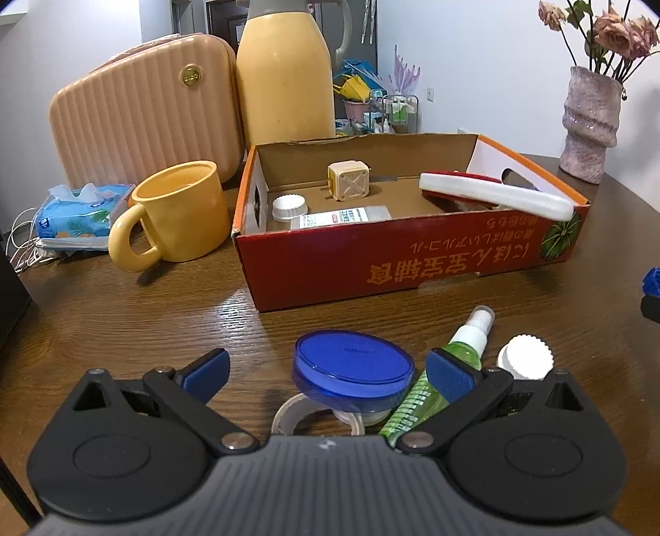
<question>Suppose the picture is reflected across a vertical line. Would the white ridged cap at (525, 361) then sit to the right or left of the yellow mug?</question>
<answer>Left.</answer>
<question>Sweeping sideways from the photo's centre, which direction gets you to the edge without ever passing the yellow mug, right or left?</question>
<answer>Right.</answer>
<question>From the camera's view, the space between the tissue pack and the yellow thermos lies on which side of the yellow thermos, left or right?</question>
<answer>Left.</answer>
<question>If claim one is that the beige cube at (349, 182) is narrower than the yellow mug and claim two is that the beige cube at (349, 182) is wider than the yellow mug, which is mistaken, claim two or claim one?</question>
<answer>Claim two.</answer>
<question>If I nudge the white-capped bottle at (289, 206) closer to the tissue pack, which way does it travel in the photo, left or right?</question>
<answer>Left.</answer>
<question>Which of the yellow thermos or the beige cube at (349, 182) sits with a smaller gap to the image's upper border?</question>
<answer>The yellow thermos.</answer>
